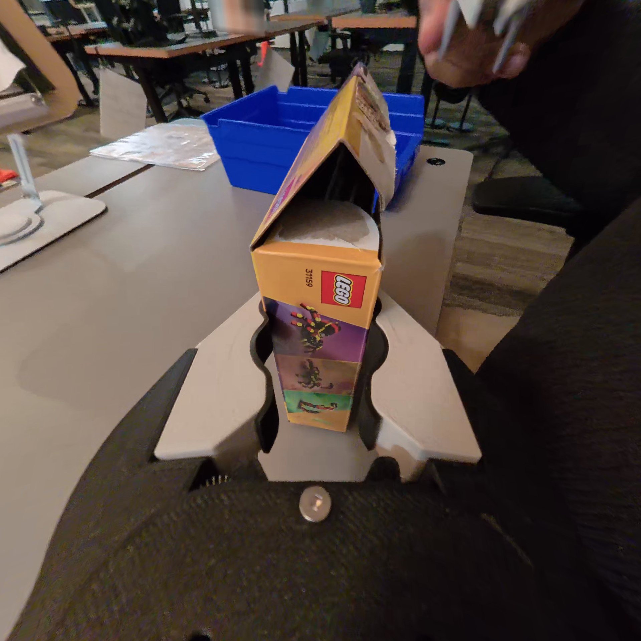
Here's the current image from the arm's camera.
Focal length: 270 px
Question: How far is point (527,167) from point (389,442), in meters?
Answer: about 2.844 meters

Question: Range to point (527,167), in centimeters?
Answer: about 208.7 centimeters

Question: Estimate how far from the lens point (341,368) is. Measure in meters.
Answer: about 0.131 meters

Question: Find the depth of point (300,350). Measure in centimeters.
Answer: about 12.5 centimeters

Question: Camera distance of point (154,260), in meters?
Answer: about 0.346 meters

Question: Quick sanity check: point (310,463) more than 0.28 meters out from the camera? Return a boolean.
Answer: false

